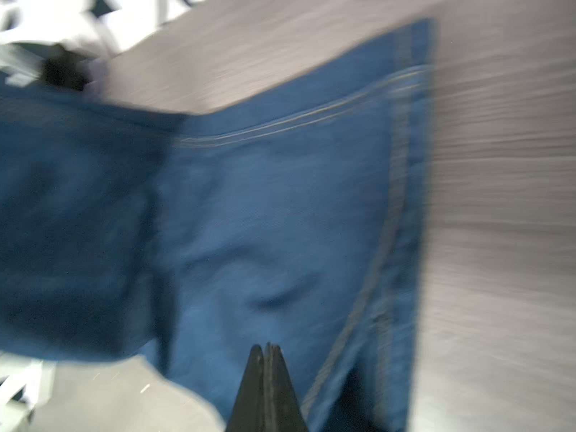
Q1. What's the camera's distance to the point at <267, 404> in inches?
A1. 2.6

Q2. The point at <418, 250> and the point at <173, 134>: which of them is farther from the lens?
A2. point at <173, 134>

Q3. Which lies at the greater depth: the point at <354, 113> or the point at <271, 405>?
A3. point at <354, 113>

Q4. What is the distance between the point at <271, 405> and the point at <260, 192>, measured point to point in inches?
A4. 6.1

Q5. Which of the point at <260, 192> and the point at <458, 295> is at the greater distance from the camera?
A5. point at <260, 192>

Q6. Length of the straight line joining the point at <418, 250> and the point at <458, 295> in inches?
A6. 1.2

